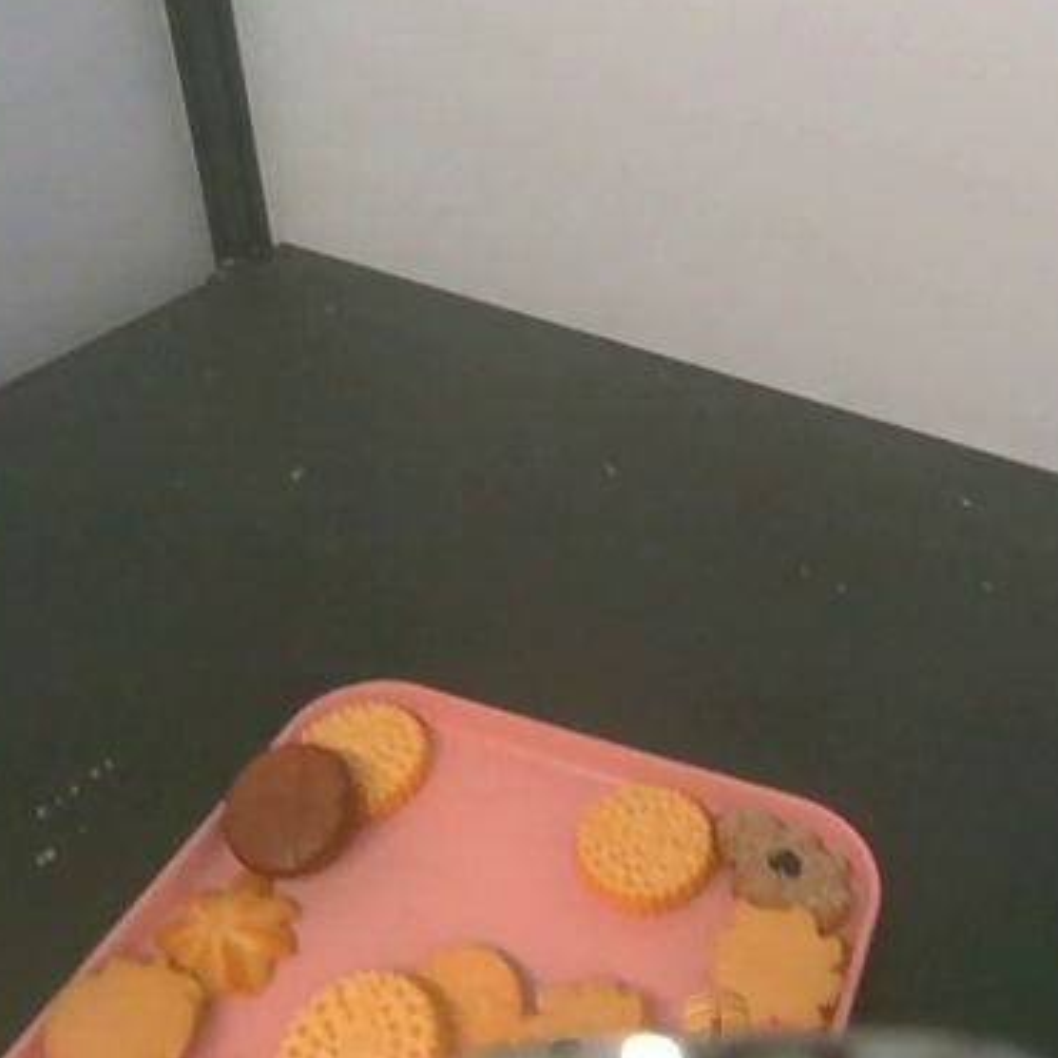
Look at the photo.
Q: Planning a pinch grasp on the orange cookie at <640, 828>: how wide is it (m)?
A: 0.045 m.
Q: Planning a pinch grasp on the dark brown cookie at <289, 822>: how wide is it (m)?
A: 0.045 m.
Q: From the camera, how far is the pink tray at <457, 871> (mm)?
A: 411 mm.
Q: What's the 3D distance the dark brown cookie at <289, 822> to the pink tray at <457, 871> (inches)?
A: 2.3 in.
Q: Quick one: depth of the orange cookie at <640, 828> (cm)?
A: 41.5 cm.
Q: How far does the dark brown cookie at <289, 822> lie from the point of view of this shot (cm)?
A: 40.0 cm.
